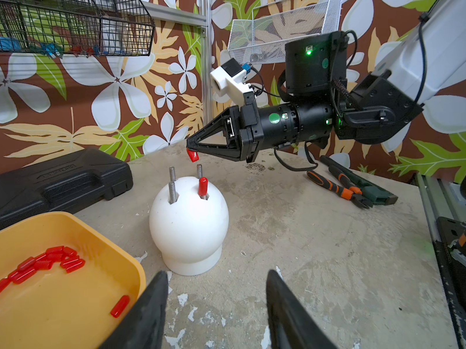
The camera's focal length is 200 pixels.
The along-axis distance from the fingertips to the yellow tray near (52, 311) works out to 8.0 centimeters.
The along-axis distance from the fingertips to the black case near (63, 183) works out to 27.4 centimeters.
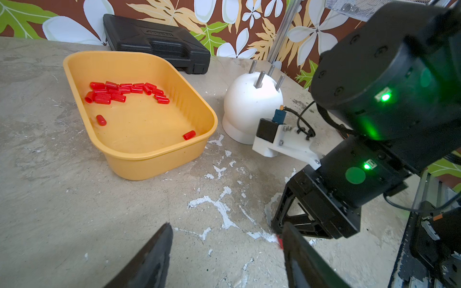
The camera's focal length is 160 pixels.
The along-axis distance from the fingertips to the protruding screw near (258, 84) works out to 22.3 centimeters.
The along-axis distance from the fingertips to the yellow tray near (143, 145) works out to 16.5 centimeters.
